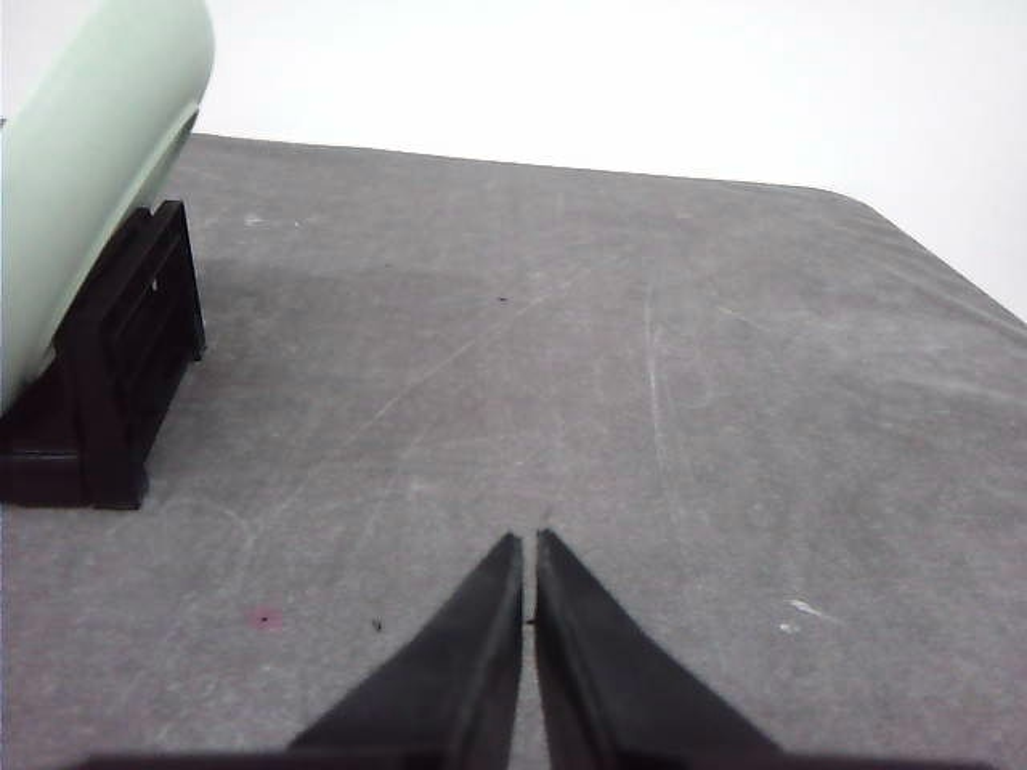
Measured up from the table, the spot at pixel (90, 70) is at 15.6 cm.
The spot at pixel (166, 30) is 16.2 cm above the table.
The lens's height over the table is 20.6 cm.
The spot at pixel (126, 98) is 14.7 cm above the table.
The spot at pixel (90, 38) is 16.3 cm above the table.
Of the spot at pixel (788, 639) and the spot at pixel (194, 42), the spot at pixel (194, 42) is higher.
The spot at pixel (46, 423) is 2.8 cm above the table.
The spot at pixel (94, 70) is 15.6 cm above the table.
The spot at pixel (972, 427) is 0.0 cm above the table.
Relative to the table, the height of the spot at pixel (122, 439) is 3.0 cm.
